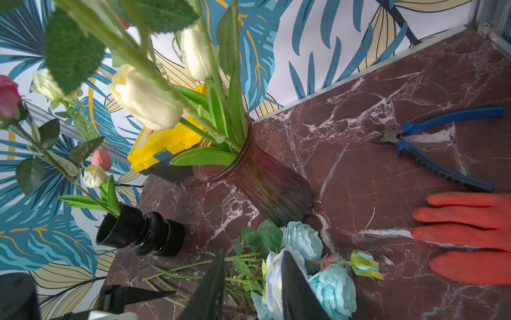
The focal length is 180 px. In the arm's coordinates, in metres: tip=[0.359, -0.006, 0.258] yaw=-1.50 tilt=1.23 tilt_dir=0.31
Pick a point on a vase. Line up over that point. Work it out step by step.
Vase: at (265, 188)
Spot straight below the gripper: (338, 292)
Error right in the picture ≈ -0.051 m
Error up in the picture ≈ 0.112 m
Picture right, in the arm's axes = (cos(yaw), sin(yaw)) = (cos(-1.50), sin(-1.50)) = (0.071, -0.997)
Picture up, in the arm's axes = (-sin(yaw), cos(yaw)) = (0.997, 0.071)
Move = error right × picture right + error up × picture up = -0.051 × (0.071, -0.997) + 0.112 × (0.997, 0.071) = (0.108, 0.059) m
New position = tip + move = (0.359, -0.006) + (0.108, 0.059) = (0.467, 0.053) m
Distance to move = √(0.108² + 0.059²) = 0.123 m
Lined up to begin with (within 0.02 m)? 0.123 ≥ 0.02, so no
